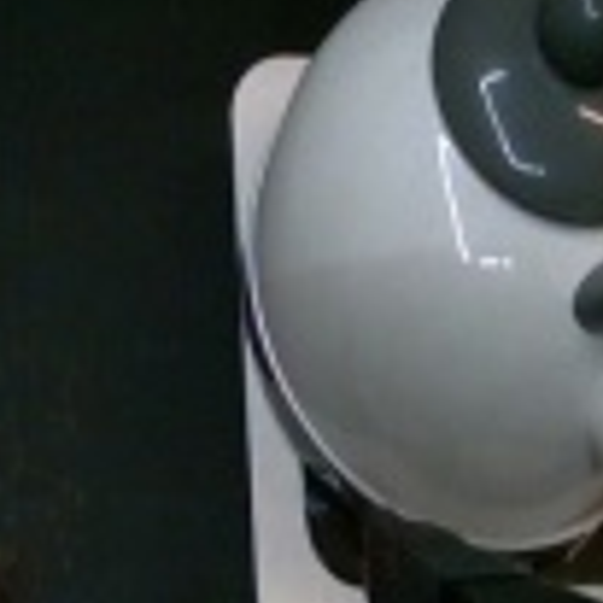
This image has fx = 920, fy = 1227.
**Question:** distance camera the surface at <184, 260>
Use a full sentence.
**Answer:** The surface at <184, 260> lies at roughly 29.5 centimeters from the camera.

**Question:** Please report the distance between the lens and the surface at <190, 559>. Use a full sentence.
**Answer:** The surface at <190, 559> is at a depth of 25.6 centimeters.

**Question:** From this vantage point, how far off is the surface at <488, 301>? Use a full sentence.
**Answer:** In this image, the depth of the surface at <488, 301> is roughly 20.5 centimeters.

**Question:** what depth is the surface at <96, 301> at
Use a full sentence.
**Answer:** The depth of the surface at <96, 301> is 28.3 centimeters.

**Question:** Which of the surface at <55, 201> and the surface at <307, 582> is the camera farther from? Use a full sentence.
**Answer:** Between the surface at <55, 201> and the surface at <307, 582>, the one lying at greater depth is the surface at <55, 201>.

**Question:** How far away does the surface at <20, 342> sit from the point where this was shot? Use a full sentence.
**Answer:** The surface at <20, 342> is at a depth of 27.2 centimeters.

